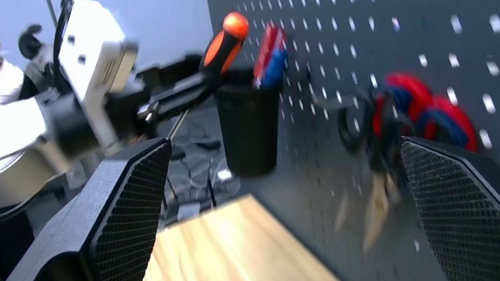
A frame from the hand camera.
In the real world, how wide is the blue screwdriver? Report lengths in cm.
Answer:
3.0 cm
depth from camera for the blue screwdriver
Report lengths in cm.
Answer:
35.6 cm
